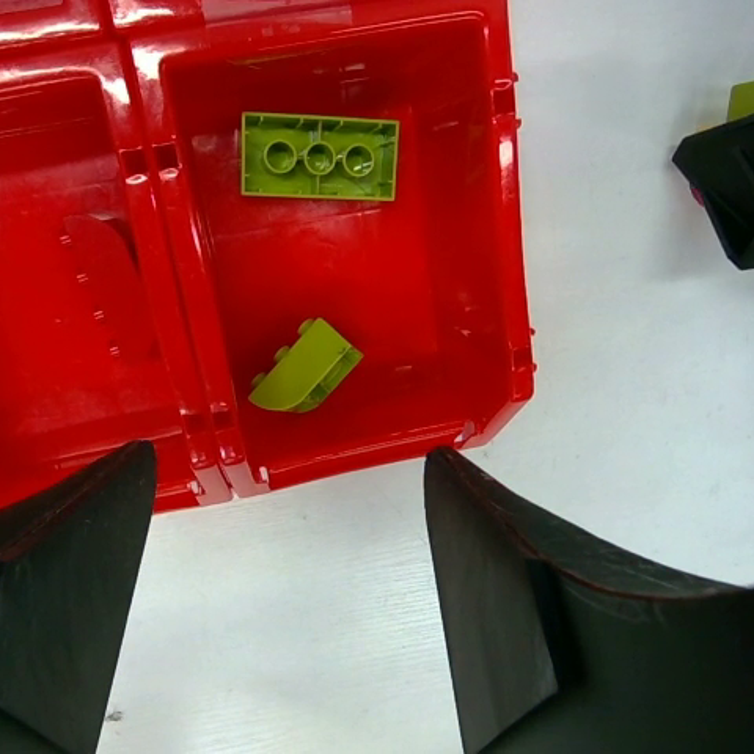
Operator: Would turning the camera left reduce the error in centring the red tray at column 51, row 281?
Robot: yes
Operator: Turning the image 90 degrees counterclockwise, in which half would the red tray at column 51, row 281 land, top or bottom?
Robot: bottom
